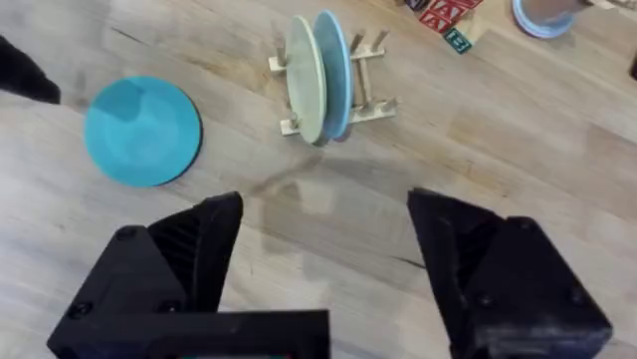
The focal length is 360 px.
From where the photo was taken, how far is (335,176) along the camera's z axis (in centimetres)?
40.7

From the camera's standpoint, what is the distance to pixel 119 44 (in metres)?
0.382

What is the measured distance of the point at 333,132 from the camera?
33.1 cm

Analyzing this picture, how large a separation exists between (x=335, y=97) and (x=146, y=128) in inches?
8.14

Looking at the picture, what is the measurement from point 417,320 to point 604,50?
0.396 metres

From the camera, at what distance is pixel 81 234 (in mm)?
379

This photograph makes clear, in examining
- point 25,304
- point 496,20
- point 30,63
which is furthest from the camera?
point 496,20

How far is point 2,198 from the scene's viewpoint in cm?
37.1

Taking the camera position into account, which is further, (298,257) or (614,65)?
(614,65)

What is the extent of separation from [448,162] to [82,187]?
40.0 cm

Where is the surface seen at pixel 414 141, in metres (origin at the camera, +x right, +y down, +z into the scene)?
(0.105, -0.037, 0.417)

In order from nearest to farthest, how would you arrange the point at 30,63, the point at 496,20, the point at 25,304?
the point at 30,63, the point at 25,304, the point at 496,20

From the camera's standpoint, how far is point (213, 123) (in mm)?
393

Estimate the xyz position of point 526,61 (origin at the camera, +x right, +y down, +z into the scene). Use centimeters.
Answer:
(24.0, -13.3, 43.1)

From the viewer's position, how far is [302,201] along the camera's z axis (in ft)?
1.323

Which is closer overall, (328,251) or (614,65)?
(328,251)

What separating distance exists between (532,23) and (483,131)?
134 millimetres

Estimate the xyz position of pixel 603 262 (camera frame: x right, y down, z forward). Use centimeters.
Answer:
(34.2, 10.8, 44.3)

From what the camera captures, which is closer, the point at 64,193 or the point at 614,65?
the point at 64,193

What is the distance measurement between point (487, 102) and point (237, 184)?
0.992ft

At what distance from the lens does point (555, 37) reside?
17.13 inches

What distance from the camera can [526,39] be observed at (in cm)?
43.1

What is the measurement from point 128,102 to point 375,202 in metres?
0.285
